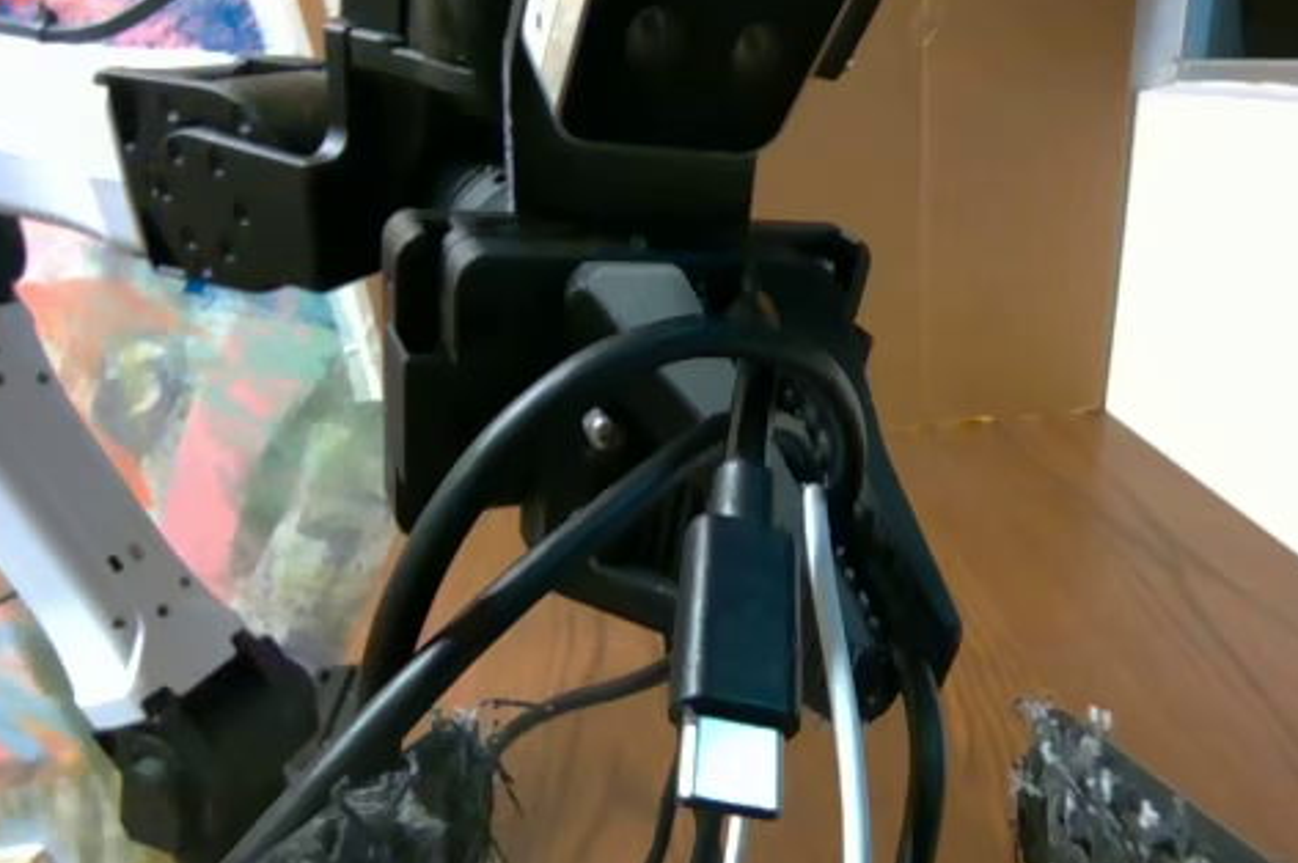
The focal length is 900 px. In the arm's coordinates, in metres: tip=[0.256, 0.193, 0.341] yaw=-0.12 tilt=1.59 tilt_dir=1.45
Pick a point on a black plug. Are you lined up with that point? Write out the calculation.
Black plug: at (735, 630)
Spot straight below the gripper: (730, 805)
Gap right in the picture: about 0.001 m
Gap up in the picture: about 0.017 m
Picture right, in the arm's axes = (cos(yaw), sin(yaw)) = (cos(-0.12), sin(-0.12)) = (0.993, -0.120)
Picture up, in the arm's axes = (-sin(yaw), cos(yaw)) = (0.120, 0.993)
Move = gap right * picture right + gap up * picture up = 0.001 * (0.993, -0.120) + 0.017 * (0.120, 0.993) = (0.003, 0.017) m
Goal = tip + move = (0.256, 0.193) + (0.003, 0.017) = (0.259, 0.210) m
Length of the move = sqrt(0.003^2 + 0.017^2) = 0.017 m
Lined up (within 0.02 m)? 0.017 < 0.02, so yes
